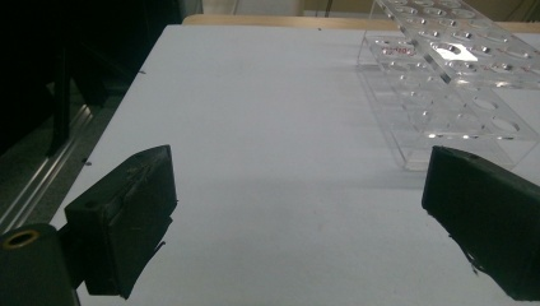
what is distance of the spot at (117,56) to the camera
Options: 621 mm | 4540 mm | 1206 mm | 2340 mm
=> 1206 mm
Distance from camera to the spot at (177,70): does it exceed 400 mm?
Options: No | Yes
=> No
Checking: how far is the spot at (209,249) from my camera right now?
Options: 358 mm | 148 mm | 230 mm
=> 148 mm
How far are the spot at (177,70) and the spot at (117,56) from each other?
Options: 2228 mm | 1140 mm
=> 1140 mm
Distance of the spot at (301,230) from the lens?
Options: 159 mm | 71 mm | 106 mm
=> 159 mm
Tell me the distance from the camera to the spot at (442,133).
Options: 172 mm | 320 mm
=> 172 mm
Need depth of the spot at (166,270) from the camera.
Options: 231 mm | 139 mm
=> 139 mm
